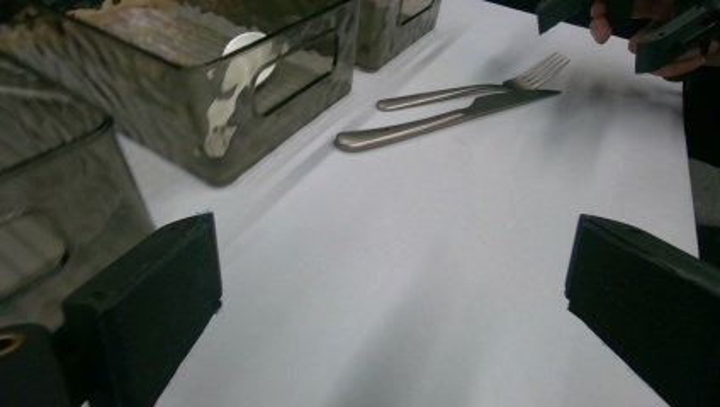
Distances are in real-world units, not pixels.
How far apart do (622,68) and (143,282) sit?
1.592 ft

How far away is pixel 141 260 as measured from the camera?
2.61 inches

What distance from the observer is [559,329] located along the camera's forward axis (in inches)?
7.16

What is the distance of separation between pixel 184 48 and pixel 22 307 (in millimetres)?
260

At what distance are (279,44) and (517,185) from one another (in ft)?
0.58

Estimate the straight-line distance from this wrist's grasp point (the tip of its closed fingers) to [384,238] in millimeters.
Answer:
96

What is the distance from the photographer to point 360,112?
0.29 m

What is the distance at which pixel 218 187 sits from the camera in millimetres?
219

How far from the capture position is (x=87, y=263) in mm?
152

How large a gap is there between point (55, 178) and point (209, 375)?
9.3cm

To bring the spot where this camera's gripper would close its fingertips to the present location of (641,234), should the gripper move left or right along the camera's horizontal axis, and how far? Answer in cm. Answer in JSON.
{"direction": "right", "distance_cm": 4.8}

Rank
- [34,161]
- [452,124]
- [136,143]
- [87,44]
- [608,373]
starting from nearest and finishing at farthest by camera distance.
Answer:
[34,161] → [608,373] → [87,44] → [136,143] → [452,124]

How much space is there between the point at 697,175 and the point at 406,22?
3.914 ft

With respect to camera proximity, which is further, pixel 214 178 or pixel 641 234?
pixel 214 178

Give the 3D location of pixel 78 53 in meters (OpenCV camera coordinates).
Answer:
(-0.158, -0.084, 0.205)

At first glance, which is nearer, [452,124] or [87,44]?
[87,44]

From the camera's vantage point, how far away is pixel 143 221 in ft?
0.56

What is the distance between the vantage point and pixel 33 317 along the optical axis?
0.14m

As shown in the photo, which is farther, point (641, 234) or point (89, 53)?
point (89, 53)

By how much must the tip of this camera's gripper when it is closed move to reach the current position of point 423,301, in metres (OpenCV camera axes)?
(0.022, 0.041, 0.071)

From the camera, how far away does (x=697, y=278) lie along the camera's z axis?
6.1cm

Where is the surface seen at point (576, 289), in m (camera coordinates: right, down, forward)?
(0.050, 0.020, 0.085)

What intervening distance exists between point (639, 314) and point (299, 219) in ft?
0.54

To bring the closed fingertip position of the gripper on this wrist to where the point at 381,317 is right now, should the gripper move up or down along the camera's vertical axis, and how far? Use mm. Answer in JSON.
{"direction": "down", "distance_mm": 47}

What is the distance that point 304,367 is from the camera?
0.16 meters

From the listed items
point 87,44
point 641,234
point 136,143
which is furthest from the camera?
point 136,143

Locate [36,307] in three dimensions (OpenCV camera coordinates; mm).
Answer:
(-126, 41, 143)
